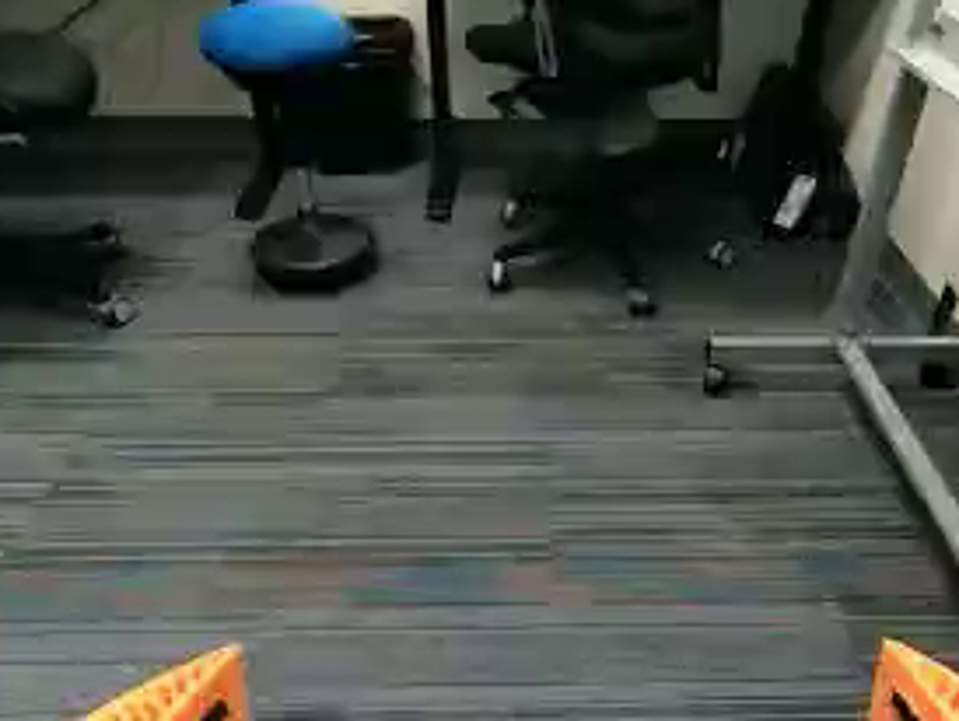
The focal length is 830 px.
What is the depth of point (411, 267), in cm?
217.7
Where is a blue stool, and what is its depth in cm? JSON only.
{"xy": [278, 47], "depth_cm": 167.8}
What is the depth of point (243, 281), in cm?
210.3
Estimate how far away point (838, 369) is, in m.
1.820
